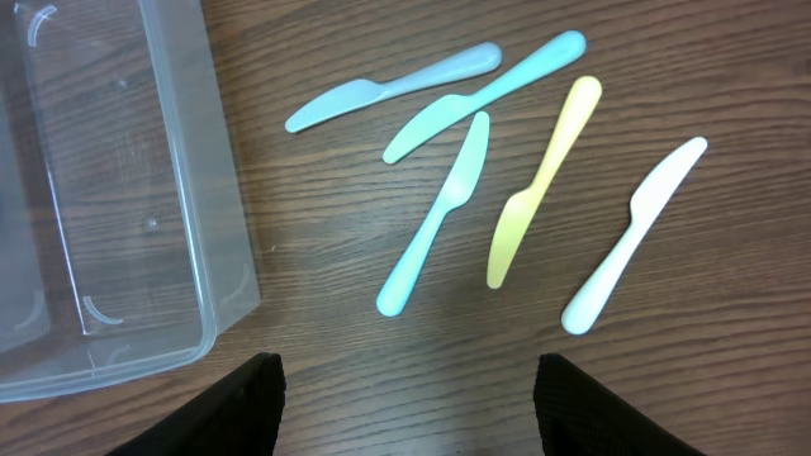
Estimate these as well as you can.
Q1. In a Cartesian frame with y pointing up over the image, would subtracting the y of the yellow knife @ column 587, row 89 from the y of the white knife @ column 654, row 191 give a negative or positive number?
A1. negative

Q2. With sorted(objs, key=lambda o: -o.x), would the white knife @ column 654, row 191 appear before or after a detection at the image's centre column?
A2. before

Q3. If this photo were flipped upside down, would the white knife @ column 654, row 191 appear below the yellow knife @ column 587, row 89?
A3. no

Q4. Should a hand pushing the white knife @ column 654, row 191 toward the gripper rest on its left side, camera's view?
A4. no

